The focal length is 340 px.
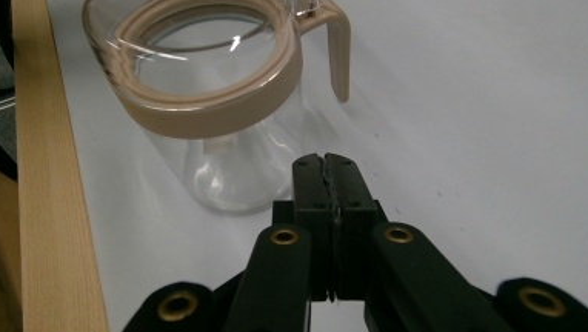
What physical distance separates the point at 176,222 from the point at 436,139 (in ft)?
0.55

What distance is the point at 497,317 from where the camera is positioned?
4.9 centimetres

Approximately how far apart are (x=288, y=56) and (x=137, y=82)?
0.06 meters

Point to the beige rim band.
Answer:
[199, 116]

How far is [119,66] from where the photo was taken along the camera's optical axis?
0.410 ft

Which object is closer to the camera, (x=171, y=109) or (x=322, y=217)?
(x=322, y=217)

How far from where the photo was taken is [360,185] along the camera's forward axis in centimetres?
8.6

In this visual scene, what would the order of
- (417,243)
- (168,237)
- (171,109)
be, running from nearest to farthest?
(417,243) → (171,109) → (168,237)

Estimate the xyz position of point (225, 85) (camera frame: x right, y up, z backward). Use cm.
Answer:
(-2.5, 2.9, -11.9)

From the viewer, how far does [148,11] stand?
14.1 centimetres

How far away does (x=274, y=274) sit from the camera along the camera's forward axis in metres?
0.06

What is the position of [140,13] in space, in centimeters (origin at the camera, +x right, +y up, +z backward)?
(-6.5, 6.5, -13.9)

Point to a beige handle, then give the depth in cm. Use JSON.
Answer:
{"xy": [340, 49], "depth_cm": 16.9}

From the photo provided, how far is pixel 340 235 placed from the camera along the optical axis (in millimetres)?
76

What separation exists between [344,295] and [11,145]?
1.21 metres

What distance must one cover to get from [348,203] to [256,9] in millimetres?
107

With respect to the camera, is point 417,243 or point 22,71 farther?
point 22,71

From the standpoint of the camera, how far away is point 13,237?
0.714 feet

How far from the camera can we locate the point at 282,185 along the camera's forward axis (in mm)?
199
